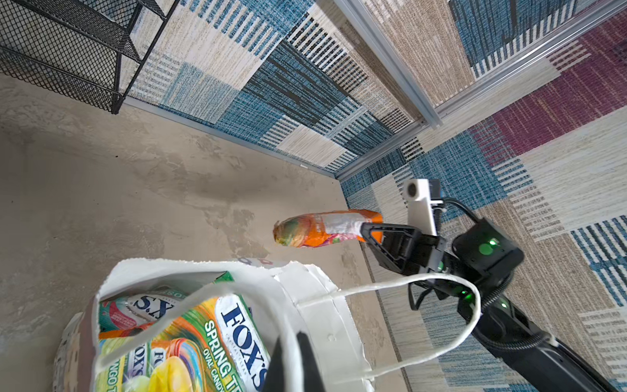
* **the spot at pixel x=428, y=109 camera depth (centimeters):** 75.8
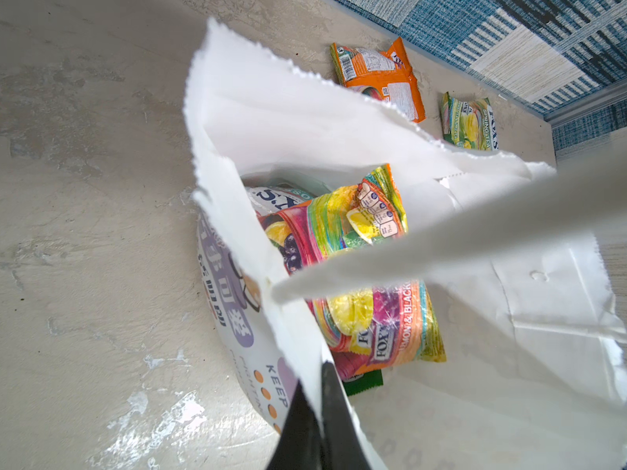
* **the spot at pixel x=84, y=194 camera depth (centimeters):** 26.8
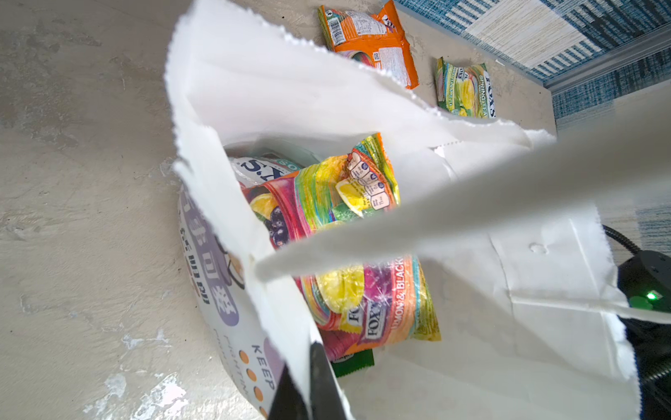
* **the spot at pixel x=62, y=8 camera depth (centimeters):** 25.1
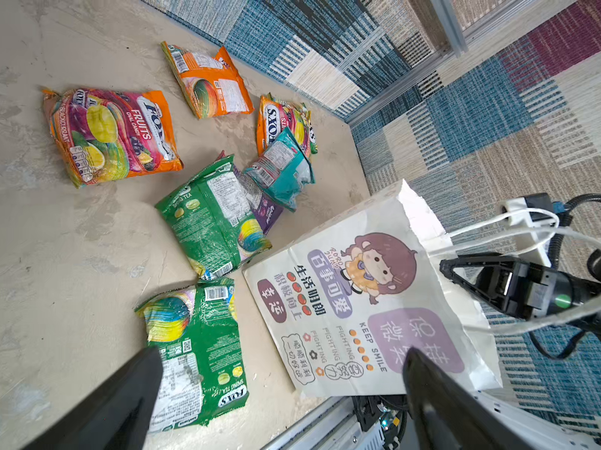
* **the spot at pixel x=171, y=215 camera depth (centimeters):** 33.0
